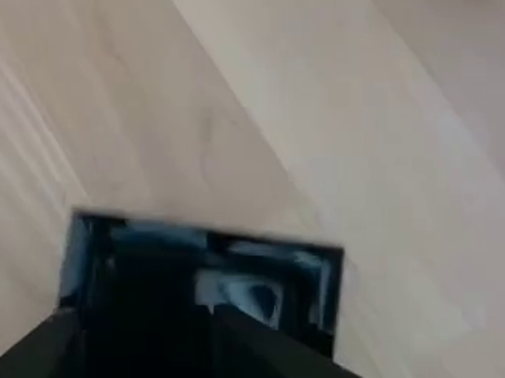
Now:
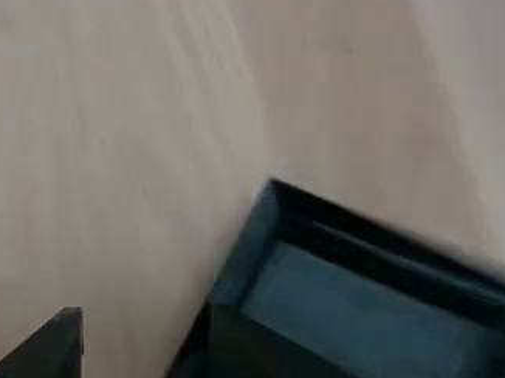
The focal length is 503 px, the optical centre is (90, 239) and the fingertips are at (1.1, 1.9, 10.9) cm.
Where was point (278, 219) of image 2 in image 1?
[90, 237]
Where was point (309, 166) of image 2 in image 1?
[120, 180]
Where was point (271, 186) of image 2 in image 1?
[76, 214]
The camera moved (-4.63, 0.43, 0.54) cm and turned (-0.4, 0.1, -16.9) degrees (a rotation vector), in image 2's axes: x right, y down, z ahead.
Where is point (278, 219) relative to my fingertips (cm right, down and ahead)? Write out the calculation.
Match in image 1: (90, 237)
Lens distortion: small
Without the rotation = (90, 237) rotated by (0.4, -0.1, 16.9) degrees = (90, 233)
Disparity in x = 90 - 278 = -188 px
Pixels from centre = 90 - 90 = 0 px
Depth = (focal length * move right - pixels from centre * move ahead) / disparity = (503 * (-4.63) - 0 * 0.54) / (-188) = (-2328.89 - 0) / (-188) = -2328.89 / (-188) = 12.4 cm
Right of the camera = (x - centre x) * depth / focal length = (278 - 90) * 12.4 / 503 = 4.6 cm
Down from the camera = (y - centre y) * depth / focal length = (219 - 239) * 12.4 / 503 = -0.5 cm
Offset = (right, down, depth) - fingertips = (4.6, -0.5, 12.4) - (1.1, 1.9, 10.9) = (3.5, -2.4, 1.5) cm
If I closed now, would that point be between the fingertips? no
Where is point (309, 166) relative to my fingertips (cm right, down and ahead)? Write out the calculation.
Match in image 1: (120, 180)
Lens distortion: small
Without the rotation = (120, 180) rotated by (0.4, -0.1, 16.9) degrees = (136, 188)
Disparity in x = 136 - 309 = -173 px
Pixels from centre = 136 - 90 = 46 px
Depth = (focal length * move right - pixels from centre * move ahead) / disparity = (503 * (-4.63) - 46 * 0.54) / (-173) = (-2328.89 - 24.84) / (-173) = -2353.73 / (-173) = 13.6 cm
Right of the camera = (x - centre x) * depth / focal length = (309 - 90) * 13.6 / 503 = 5.9 cm
Down from the camera = (y - centre y) * depth / focal length = (166 - 239) * 13.6 / 503 = -2.0 cm
Offset = (right, down, depth) - fingertips = (5.9, -2.0, 13.6) - (1.1, 1.9, 10.9) = (4.8, -3.9, 2.7) cm
If I closed now, would that point be between the fingertips? no
